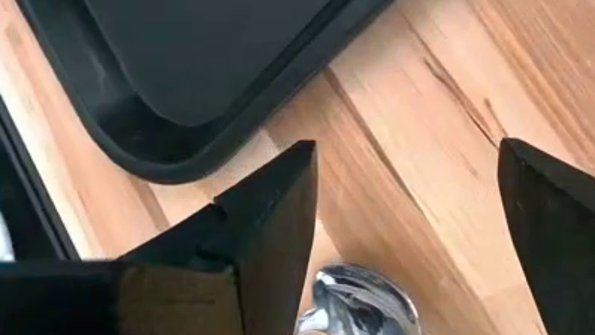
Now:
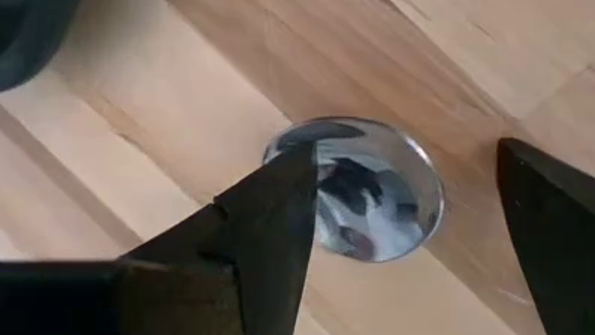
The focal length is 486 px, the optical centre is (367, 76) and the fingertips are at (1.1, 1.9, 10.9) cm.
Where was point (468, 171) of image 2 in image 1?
[444, 325]
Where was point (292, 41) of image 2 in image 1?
[352, 205]
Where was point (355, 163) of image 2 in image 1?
[372, 307]
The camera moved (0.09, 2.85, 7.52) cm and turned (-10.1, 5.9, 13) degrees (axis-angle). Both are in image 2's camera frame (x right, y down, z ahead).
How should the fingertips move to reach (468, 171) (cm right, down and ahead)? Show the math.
Match in image 1: (444, 325)
Lens distortion: small
Without the rotation = (444, 325) rotated by (10.1, -5.9, -13) degrees = (431, 207)
Disparity in x = 431 - 468 = -37 px
Pixels from centre = 431 - 367 = 64 px
Depth = (focal length * move right - pixels from centre * move ahead) / disparity = (486 * 0.09 - 64 * 7.52) / (-37) = (43.74 - 481.28) / (-37) = -437.54 / (-37) = 11.8 cm
Right of the camera = (x - centre x) * depth / focal length = (468 - 367) * 11.8 / 486 = 2.5 cm
Down from the camera = (y - centre y) * depth / focal length = (171 - 76) * 11.8 / 486 = 2.3 cm
From the fingertips = (right, down, depth) - fingertips = (2.5, 2.3, 11.8) - (1.1, 1.9, 10.9) = (1.4, 0.4, 0.9) cm
Would the fingertips close on that exact spot? maybe
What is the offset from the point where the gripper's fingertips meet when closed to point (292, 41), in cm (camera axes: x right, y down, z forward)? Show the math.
Match in image 1: (352, 205)
Lens distortion: small
Without the rotation = (352, 205) rotated by (10.1, -5.9, -13) degrees = (322, 123)
Disparity in y = 123 - 41 = 82 px
Pixels from centre = 123 - 76 = 47 px
Depth = (focal length * move down - pixels from centre * move ahead) / disparity = (486 * 2.85 - 47 * 7.52) / 82 = (1385.1 - 353.44) / 82 = 1031.66 / 82 = 12.6 cm
Right of the camera = (x - centre x) * depth / focal length = (292 - 367) * 12.6 / 486 = -1.9 cm
Down from the camera = (y - centre y) * depth / focal length = (41 - 76) * 12.6 / 486 = -0.9 cm
From the fingertips = (right, down, depth) - fingertips = (-1.9, -0.9, 12.6) - (1.1, 1.9, 10.9) = (-3.0, -2.8, 1.7) cm
Would the fingertips close on that exact spot? no
